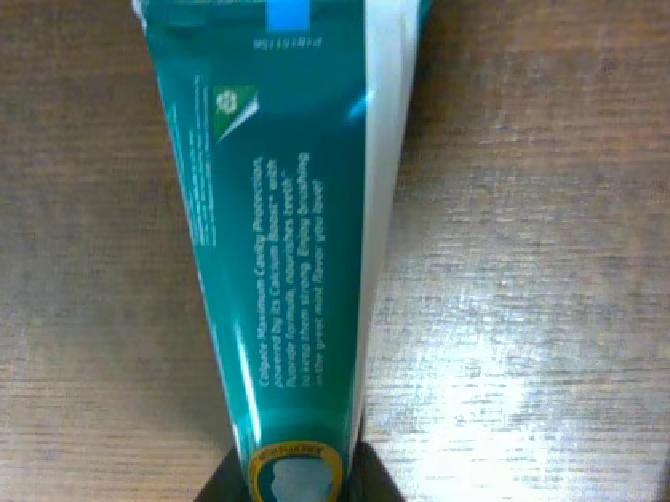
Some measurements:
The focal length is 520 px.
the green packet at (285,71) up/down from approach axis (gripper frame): 69 millimetres up
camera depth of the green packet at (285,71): 56 millimetres
